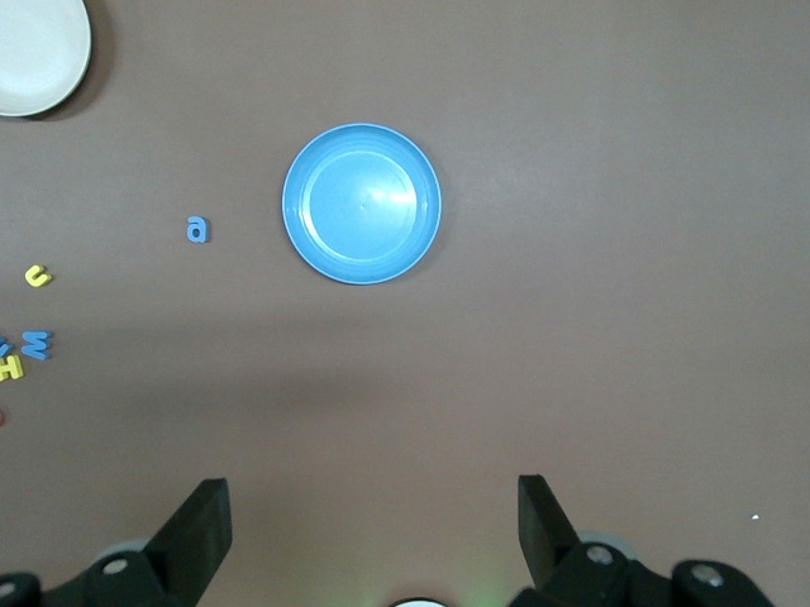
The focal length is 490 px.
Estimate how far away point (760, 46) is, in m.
0.61
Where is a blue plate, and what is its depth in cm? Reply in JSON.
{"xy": [361, 201], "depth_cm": 62.5}
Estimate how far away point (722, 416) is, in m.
0.68
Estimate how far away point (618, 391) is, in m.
0.67
